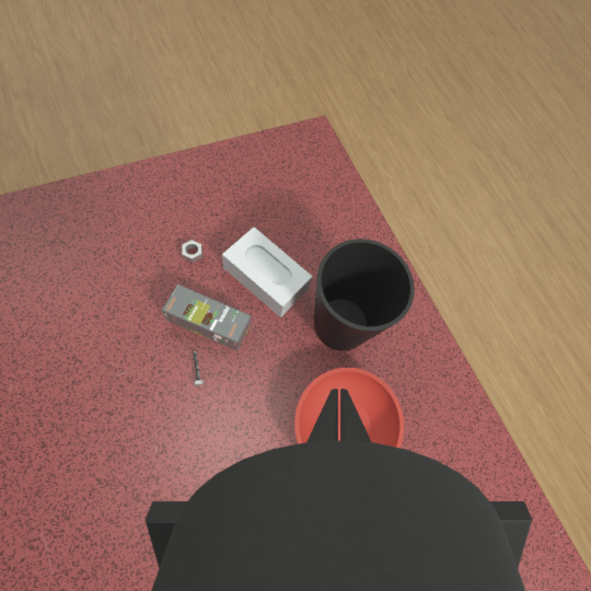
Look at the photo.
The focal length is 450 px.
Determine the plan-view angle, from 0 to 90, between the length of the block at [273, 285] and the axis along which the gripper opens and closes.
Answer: ~39°
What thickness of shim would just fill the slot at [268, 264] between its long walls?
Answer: ~19 mm
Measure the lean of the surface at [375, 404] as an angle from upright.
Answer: ~46°
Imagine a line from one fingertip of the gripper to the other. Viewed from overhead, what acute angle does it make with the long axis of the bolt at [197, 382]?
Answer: ~76°
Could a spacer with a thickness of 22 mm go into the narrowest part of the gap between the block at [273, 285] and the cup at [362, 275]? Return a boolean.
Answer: False
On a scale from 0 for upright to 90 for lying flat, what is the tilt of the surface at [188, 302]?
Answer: ~90°
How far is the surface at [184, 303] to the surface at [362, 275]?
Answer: ~144 mm
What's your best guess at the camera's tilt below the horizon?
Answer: ~67°
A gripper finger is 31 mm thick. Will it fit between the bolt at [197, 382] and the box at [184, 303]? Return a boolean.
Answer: False
